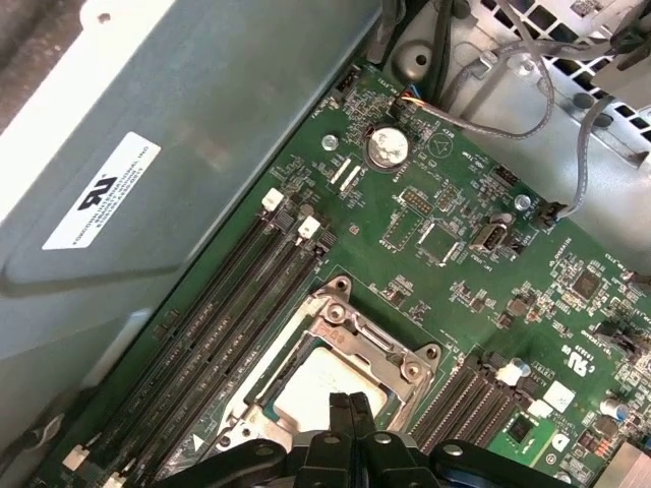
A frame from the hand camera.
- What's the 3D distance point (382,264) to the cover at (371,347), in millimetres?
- 40 millimetres
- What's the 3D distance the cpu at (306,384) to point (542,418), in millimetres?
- 118 millimetres
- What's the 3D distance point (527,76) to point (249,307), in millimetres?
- 191 millimetres
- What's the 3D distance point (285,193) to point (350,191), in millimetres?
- 32 millimetres
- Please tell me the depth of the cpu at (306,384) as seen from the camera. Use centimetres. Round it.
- 19 centimetres
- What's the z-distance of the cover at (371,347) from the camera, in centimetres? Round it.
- 19 centimetres
